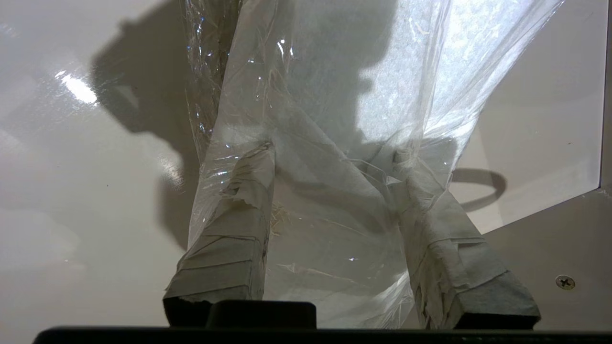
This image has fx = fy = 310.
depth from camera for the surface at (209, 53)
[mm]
About 164 millimetres from the camera.
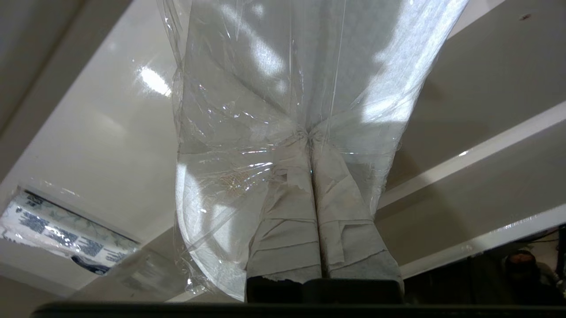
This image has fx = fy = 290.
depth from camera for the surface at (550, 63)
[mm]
About 214 millimetres from the camera.
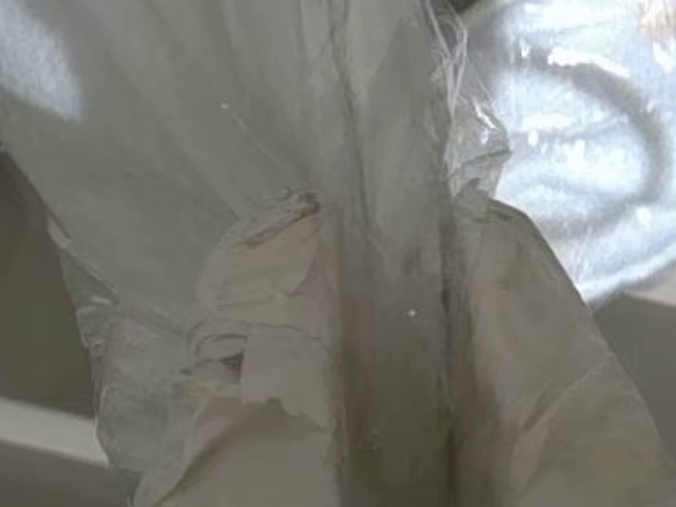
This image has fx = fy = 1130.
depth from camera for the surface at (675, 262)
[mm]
About 408 millimetres from the camera.
